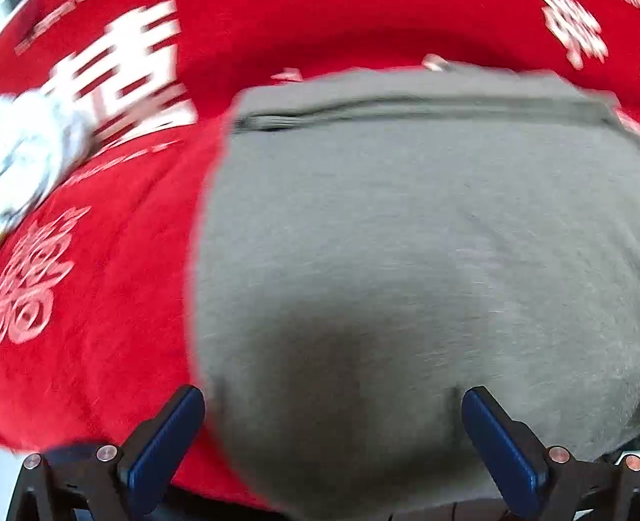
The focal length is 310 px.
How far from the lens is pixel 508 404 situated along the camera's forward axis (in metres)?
0.09

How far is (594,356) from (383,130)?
0.19m

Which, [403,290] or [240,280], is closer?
[403,290]

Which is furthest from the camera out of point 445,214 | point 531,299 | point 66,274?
point 66,274

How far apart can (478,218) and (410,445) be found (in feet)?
0.36

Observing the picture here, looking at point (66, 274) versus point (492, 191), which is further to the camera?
point (66, 274)

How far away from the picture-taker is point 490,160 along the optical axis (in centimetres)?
16.8

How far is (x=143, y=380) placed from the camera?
0.469ft

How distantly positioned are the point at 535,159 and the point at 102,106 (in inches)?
26.31

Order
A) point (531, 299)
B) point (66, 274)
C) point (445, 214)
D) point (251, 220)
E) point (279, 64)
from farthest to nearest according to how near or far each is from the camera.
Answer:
point (279, 64)
point (66, 274)
point (251, 220)
point (445, 214)
point (531, 299)

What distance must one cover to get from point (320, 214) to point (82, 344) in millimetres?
196

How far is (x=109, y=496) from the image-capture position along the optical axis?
4.1cm

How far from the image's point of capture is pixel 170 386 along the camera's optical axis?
13.6cm

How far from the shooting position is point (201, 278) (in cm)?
15.1

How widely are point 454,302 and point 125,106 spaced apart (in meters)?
0.61

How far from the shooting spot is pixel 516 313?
108 mm

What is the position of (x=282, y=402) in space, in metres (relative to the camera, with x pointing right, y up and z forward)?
(-0.015, -0.054, 0.109)

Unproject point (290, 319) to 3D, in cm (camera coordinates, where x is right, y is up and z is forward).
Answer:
(-1.2, -2.4, 12.7)

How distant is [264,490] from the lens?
0.10 m

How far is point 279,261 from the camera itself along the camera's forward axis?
0.477 feet

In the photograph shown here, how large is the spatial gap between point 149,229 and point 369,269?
172 millimetres

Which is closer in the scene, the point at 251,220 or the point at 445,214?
the point at 445,214

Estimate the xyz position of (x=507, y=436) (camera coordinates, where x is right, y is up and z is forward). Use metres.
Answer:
(0.054, -0.048, 0.066)
